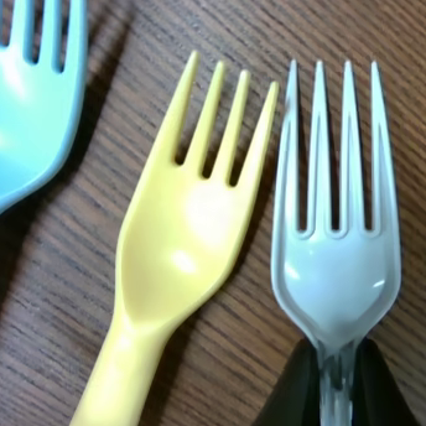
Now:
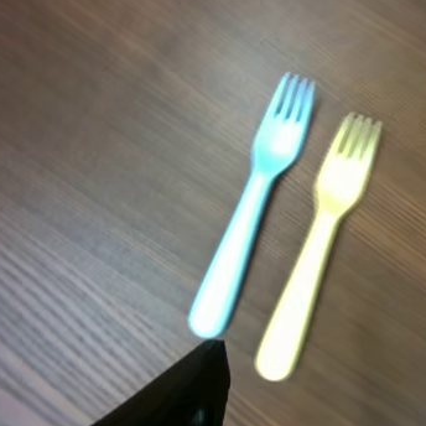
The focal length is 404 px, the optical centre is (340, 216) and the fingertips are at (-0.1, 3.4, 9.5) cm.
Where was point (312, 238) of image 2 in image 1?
[98, 385]
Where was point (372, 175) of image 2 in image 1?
[260, 218]
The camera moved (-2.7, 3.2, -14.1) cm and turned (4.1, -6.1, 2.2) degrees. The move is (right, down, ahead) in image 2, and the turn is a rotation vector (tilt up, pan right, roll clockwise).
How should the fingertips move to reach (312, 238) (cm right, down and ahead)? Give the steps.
Match in image 1: (98, 385)
Lens distortion: small
With the camera's turn undone = (98, 385) rotated by (-4.1, 6.1, -2.2) degrees = (153, 418)
Parallax in y = 418 - 238 = 180 px
Pixels from centre = 418 - 216 = 202 px
Depth = (focal length × move down - pixels from centre × move ahead) / parallax = (404 × 3.2 - 202 × (-14.1)) / 180 = (1292.8 - (-2848.2)) / 180 = 4141 / 180 = 23.0 cm
Right of the camera = (x - centre x) × depth / focal length = (312 - 340) × 23.0 / 404 = -1.6 cm
Down from the camera = (y - centre y) × depth / focal length = (238 - 216) × 23.0 / 404 = 1.3 cm
Offset = (right, down, depth) - fingertips = (-1.6, 1.3, 23.0) - (-0.1, 3.4, 9.5) = (-1.5, -2.1, 13.5) cm
Between the fingers? no
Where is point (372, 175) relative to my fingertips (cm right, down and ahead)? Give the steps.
Match in image 1: (260, 218)
Lens distortion: small
With the camera's turn undone = (260, 218) rotated by (-4.1, 6.1, -2.2) degrees = (304, 249)
Parallax in y = 249 - 175 = 74 px
Pixels from centre = 249 - 216 = 33 px
Depth = (focal length × move down - pixels from centre × move ahead) / parallax = (404 × 3.2 - 33 × (-14.1)) / 74 = (1292.8 - (-465.3)) / 74 = 1758.1 / 74 = 23.8 cm
Right of the camera = (x - centre x) × depth / focal length = (372 - 340) × 23.8 / 404 = 1.9 cm
Down from the camera = (y - centre y) × depth / focal length = (175 - 216) × 23.8 / 404 = -2.4 cm
Offset = (right, down, depth) - fingertips = (1.9, -2.4, 23.8) - (-0.1, 3.4, 9.5) = (2.0, -5.8, 14.3) cm
Between the fingers? no
